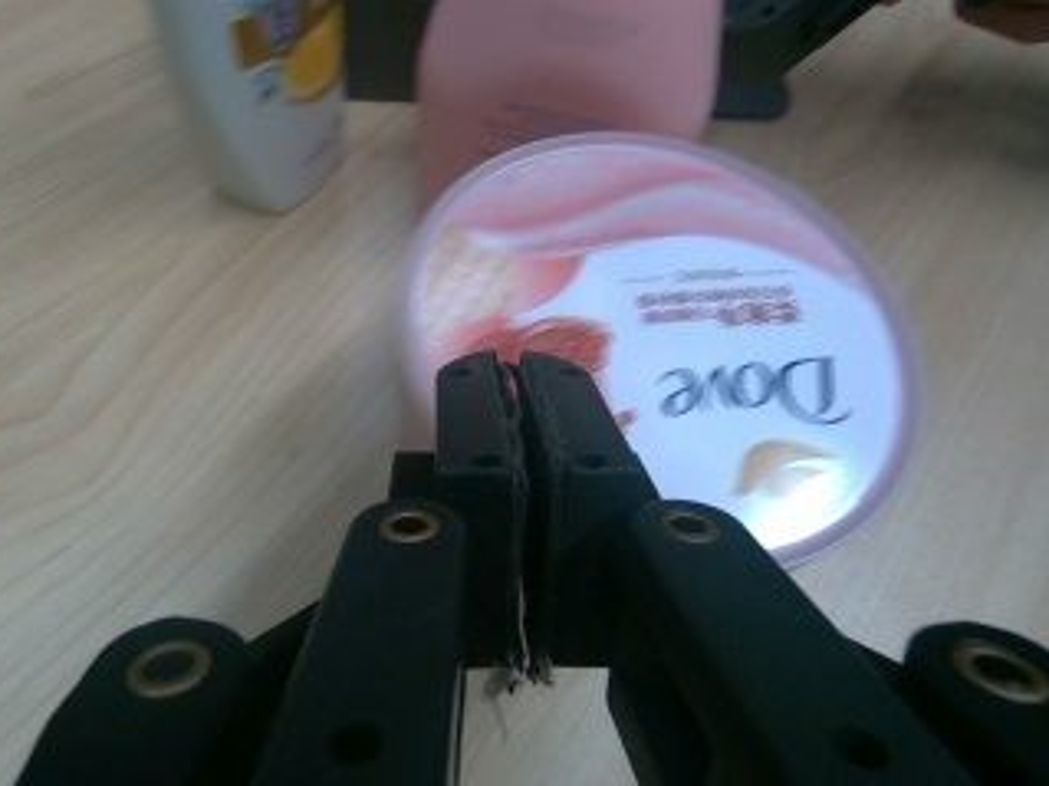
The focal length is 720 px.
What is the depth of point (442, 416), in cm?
8.9
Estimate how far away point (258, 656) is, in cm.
6.1
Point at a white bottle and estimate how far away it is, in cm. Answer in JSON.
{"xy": [261, 87], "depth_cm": 18.4}
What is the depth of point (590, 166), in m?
0.138
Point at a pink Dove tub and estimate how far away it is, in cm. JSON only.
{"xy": [662, 369], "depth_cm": 11.1}
